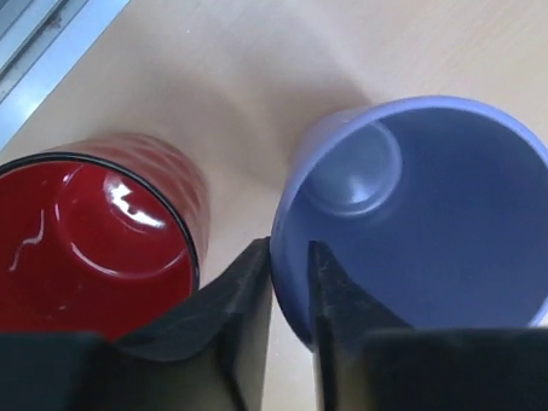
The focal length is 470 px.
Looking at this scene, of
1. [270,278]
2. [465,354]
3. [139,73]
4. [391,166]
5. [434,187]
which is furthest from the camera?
[139,73]

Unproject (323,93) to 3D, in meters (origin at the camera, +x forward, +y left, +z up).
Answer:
(0.241, -0.026, 0.057)

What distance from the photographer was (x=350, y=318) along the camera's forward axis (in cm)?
8.4

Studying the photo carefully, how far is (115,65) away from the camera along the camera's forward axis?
0.237 meters

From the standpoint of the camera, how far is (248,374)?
9.6cm

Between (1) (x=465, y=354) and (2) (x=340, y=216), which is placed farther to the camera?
(2) (x=340, y=216)

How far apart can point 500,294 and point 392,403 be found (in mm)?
130

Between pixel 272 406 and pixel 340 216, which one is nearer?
pixel 340 216

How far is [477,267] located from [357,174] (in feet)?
0.260

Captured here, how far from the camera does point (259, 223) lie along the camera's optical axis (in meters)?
0.258

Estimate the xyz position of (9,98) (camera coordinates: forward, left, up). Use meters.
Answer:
(0.258, 0.139, 0.057)

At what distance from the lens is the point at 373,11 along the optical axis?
0.755 feet

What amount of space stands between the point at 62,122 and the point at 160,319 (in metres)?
0.188

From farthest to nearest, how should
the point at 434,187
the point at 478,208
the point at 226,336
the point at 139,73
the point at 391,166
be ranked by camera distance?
the point at 139,73 > the point at 391,166 > the point at 434,187 > the point at 478,208 > the point at 226,336

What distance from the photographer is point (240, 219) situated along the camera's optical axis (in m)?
0.257

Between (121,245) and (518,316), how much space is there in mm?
197

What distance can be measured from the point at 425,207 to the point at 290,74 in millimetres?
98

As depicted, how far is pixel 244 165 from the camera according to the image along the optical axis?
0.250 m

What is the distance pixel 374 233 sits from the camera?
20.6 centimetres

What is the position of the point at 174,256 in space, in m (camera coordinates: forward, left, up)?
(0.261, 0.053, -0.028)

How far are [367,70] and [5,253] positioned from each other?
0.185m

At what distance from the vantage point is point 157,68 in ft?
0.777

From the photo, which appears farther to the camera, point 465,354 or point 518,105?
point 518,105
